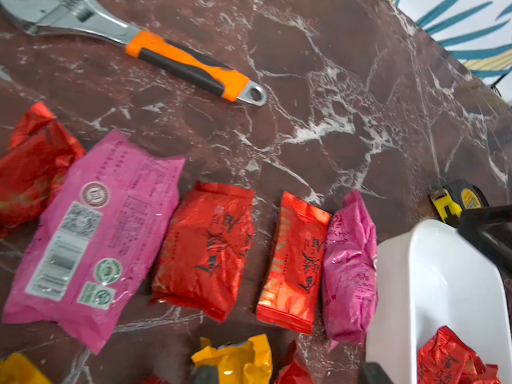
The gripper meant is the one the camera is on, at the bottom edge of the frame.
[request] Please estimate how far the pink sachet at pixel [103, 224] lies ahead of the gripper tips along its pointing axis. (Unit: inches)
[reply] 4.0in
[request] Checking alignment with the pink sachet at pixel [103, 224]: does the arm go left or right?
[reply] Left
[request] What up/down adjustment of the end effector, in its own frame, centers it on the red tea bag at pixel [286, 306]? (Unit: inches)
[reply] 4.2in down
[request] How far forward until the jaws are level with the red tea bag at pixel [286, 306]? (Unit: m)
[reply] 0.134m
